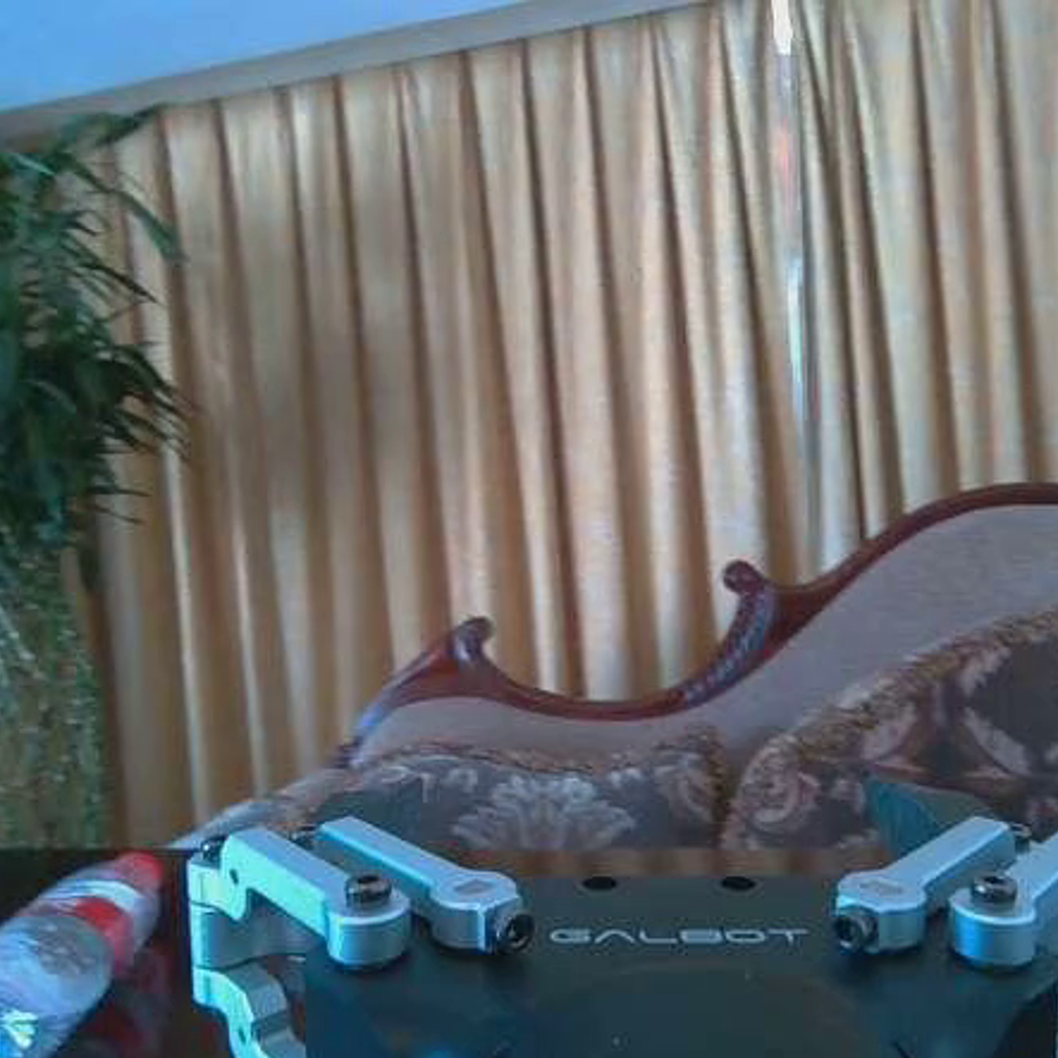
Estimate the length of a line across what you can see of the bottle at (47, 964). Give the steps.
Physical span ≈ 6.0 cm
Edges: (6, 923), (92, 1009)
Span in pixels = √((92 − 6)² + (1009 − 923)²) = 122 px
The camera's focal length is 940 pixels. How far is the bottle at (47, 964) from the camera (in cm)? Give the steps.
Depth = focal length × physical span ÷ span in pixels = 940 × 6.0 ÷ 122 = 46.2 cm
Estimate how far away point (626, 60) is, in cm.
235.6
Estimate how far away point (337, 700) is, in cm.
264.3
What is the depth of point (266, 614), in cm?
264.2
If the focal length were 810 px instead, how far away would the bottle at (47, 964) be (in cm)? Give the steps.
Depth = focal length × physical span ÷ span in pixels = 810 × 6.0 ÷ 122 = 39.8 cm
